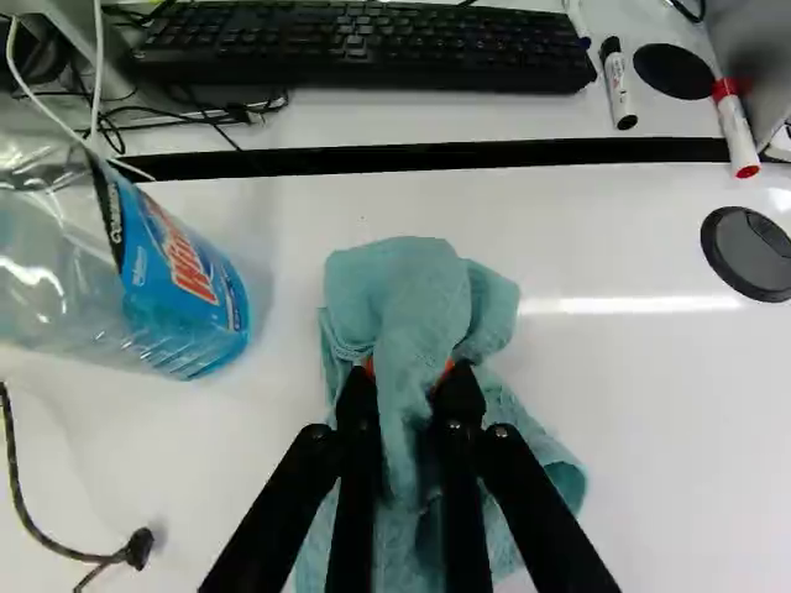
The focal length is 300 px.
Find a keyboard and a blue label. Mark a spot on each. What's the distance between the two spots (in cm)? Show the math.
Keyboard: at (371, 47), depth ≈ 26.9 cm
Blue label: at (186, 279), depth ≈ 15.5 cm
Difference in the image plane ≈ 24.1 cm
Depth difference = 26.9 − 15.5 = 11.4 cm
Straight-line distance = √(difference in the image plane² + depth difference²) = √(24.1² + 11.4²) = 26.7 cm
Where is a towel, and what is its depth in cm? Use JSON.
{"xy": [420, 298], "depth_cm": 13.6}
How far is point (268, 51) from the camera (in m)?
0.265
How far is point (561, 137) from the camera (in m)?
0.273
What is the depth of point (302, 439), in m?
0.122
